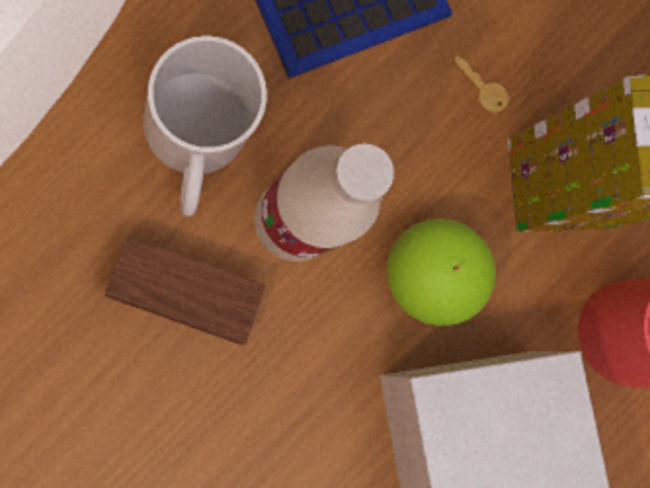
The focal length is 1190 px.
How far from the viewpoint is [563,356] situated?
79.3 cm

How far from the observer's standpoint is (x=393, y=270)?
82.4 cm

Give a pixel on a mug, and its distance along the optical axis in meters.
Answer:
[202, 108], 0.849 meters

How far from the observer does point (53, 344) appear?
2.688ft

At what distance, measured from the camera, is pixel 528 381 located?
787mm

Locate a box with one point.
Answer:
(637, 153)

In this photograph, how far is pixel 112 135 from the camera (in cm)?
83.9

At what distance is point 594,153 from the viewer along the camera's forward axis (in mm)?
745

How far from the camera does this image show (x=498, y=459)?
77.9 cm

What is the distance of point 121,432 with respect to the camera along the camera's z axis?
0.823m
